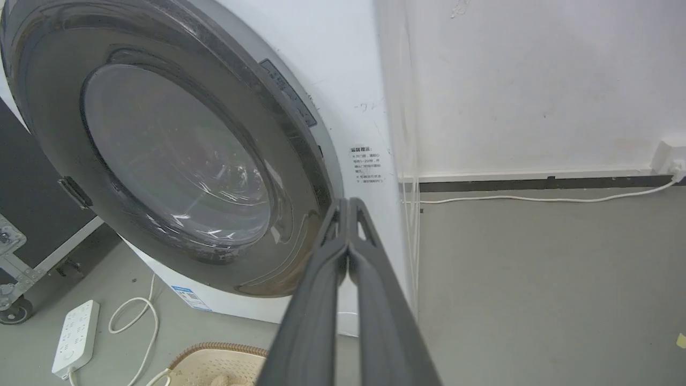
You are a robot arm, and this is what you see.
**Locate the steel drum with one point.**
not in the image

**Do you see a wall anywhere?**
yes

